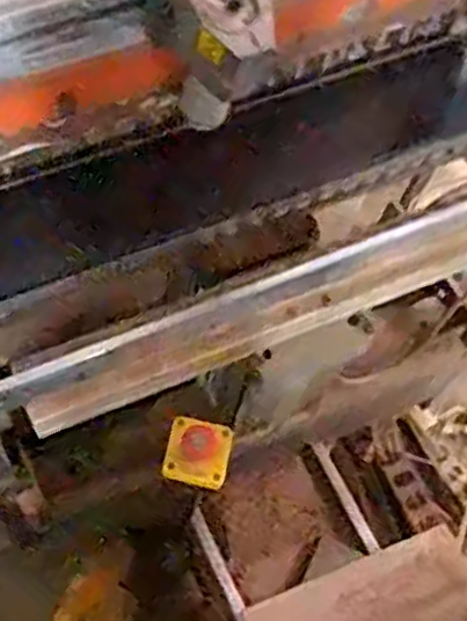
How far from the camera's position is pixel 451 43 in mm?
900

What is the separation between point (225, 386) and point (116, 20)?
0.589 metres

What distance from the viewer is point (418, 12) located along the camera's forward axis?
33.19 inches

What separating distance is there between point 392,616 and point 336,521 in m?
0.167

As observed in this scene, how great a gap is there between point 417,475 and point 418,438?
124 mm

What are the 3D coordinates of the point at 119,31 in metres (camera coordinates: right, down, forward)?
(-0.094, -0.225, 0.642)

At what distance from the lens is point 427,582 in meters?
1.312

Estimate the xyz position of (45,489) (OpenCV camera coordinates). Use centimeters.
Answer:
(-27.0, 25.7, 110.3)

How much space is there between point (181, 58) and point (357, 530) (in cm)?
89.0

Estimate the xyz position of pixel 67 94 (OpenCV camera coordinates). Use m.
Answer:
(-0.144, -0.186, 0.676)

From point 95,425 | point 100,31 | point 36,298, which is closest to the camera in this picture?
point 100,31

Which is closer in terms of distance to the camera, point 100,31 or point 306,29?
point 100,31

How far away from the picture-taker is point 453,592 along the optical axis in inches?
51.05

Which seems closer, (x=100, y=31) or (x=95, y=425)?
(x=100, y=31)

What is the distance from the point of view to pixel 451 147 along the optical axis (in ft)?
3.492

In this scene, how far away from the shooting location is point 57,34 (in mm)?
618

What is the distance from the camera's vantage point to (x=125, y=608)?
1.487m

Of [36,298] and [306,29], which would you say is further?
[36,298]

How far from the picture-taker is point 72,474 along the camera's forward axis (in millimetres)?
1121

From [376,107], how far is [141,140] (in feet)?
0.999

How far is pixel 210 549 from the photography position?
128.2 cm

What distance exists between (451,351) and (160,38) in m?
0.802

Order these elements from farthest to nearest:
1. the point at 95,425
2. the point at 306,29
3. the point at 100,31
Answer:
the point at 95,425, the point at 306,29, the point at 100,31
